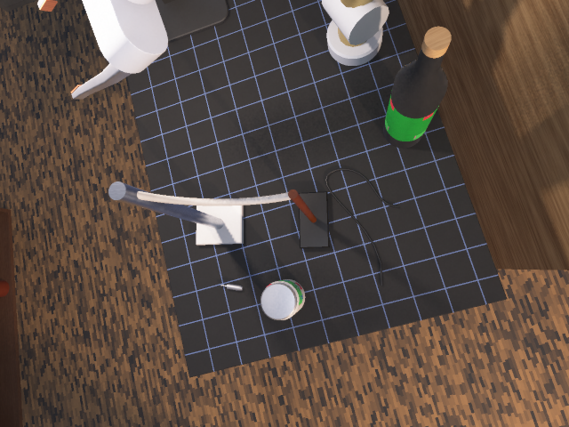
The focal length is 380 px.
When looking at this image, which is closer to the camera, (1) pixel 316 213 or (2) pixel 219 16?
(1) pixel 316 213

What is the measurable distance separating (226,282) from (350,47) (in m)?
0.524

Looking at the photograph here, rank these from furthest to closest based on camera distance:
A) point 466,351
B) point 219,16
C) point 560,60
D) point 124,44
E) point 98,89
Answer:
1. point 466,351
2. point 219,16
3. point 560,60
4. point 98,89
5. point 124,44

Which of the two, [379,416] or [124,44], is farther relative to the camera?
[379,416]

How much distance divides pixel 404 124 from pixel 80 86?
468mm

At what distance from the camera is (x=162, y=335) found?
146.9 cm

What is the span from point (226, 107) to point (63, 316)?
125.9cm

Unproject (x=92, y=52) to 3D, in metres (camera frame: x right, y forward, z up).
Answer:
(-0.868, 1.707, 0.728)

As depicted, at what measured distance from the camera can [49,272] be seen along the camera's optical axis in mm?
1591

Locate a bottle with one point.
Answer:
(418, 92)

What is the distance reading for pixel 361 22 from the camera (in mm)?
643

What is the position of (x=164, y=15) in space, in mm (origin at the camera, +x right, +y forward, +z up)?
(-270, 855, 447)

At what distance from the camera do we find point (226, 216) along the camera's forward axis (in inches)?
29.88

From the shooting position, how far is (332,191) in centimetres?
74.1

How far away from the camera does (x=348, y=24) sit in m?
0.650

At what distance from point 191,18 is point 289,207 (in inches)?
18.99

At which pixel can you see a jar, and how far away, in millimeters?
(282, 299), 624 millimeters

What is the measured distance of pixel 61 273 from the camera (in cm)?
158.1

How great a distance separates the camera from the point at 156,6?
1.198 feet
